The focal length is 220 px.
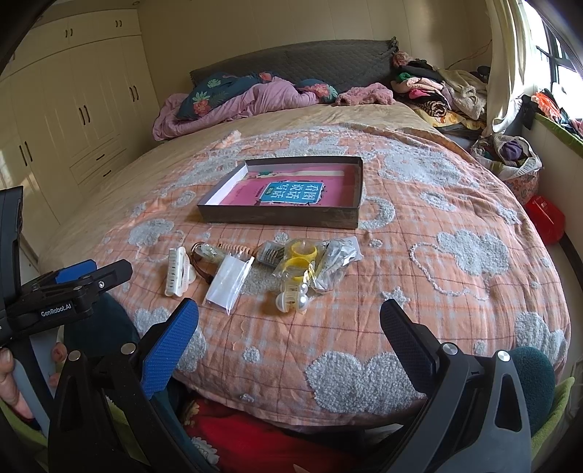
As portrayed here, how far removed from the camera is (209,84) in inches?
52.45

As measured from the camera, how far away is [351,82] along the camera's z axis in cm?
161.6

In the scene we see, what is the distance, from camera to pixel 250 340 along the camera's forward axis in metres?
0.24

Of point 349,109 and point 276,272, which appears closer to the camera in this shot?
point 276,272

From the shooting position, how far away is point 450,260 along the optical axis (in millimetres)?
259

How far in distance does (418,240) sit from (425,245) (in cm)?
1.3

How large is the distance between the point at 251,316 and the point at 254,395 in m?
0.10

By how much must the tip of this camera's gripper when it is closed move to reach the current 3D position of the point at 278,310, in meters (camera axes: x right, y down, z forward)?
(-0.015, 0.052, 0.136)

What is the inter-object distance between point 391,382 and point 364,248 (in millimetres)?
189

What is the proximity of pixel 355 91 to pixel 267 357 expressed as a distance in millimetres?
1663

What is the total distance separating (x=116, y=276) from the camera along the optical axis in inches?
5.42

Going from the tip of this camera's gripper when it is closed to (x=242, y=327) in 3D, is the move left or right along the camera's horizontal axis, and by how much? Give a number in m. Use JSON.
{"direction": "left", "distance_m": 0.058}

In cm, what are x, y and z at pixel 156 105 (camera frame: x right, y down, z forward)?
(-179.5, -179.0, 221.0)

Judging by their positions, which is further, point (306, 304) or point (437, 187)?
point (437, 187)

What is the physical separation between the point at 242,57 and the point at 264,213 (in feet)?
7.51

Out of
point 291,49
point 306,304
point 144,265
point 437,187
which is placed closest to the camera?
point 306,304

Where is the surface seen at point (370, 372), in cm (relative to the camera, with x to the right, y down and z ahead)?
(8.6, 14.4, 19.8)

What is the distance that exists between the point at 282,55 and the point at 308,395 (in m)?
2.38

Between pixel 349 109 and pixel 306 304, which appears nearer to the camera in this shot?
pixel 306 304

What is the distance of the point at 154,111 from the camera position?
2212mm

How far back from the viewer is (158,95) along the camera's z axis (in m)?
2.15

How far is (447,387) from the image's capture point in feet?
0.15

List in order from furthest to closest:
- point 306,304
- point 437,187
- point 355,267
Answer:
point 437,187
point 355,267
point 306,304

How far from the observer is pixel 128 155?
1976mm

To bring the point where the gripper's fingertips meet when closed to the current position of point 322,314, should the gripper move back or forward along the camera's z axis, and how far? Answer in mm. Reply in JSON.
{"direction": "forward", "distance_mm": 122}

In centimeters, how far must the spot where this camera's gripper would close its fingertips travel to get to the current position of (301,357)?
13.2

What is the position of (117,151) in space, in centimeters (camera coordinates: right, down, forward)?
(-193.1, -98.0, 181.1)
